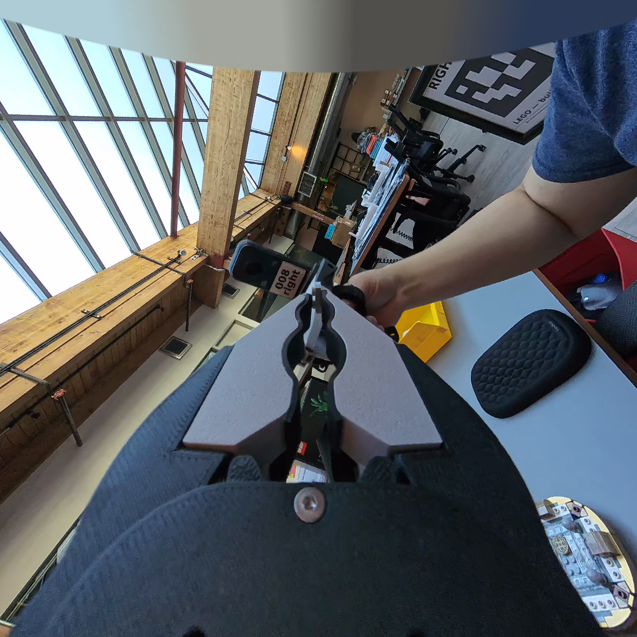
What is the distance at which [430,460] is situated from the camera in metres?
0.061

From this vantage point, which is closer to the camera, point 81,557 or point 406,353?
point 81,557

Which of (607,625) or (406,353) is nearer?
(406,353)

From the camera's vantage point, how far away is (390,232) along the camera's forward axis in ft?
12.630

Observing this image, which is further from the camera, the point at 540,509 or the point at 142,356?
the point at 142,356

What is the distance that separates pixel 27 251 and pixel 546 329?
197.31 inches

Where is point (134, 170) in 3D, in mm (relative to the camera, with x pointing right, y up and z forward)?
(-3191, 2575, 4635)

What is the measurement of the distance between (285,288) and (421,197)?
5.925 ft

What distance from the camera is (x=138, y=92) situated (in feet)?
15.475

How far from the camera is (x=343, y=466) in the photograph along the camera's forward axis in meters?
0.558

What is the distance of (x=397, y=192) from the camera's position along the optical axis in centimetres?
158.2

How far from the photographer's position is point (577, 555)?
10.34 inches

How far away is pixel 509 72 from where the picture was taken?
0.515 m

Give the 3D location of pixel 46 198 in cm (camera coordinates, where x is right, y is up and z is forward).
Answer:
(-359.5, 158.4, 352.9)

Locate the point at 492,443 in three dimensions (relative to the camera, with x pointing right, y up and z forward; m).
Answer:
(0.042, -0.030, 0.064)

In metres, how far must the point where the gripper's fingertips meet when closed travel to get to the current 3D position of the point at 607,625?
0.376

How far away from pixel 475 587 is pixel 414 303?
29.9cm

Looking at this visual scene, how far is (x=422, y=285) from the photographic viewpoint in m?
0.318

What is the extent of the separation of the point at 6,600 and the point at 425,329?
4528 mm

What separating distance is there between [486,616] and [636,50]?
290 mm

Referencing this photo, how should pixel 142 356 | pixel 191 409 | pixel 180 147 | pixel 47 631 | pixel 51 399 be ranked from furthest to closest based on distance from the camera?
1. pixel 142 356
2. pixel 180 147
3. pixel 51 399
4. pixel 191 409
5. pixel 47 631

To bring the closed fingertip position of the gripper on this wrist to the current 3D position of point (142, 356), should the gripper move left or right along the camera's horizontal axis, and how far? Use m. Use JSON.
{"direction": "left", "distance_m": 3.059}

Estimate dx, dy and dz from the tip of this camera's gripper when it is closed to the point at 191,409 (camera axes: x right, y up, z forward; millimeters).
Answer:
(-34, -39, -80)

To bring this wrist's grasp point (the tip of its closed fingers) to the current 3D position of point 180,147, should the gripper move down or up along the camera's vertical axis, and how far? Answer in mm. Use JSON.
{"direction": "up", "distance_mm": 2663}

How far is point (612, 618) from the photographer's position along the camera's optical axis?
22.6cm

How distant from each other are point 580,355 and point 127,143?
20.935 ft

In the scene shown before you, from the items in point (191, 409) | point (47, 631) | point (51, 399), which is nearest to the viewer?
point (47, 631)
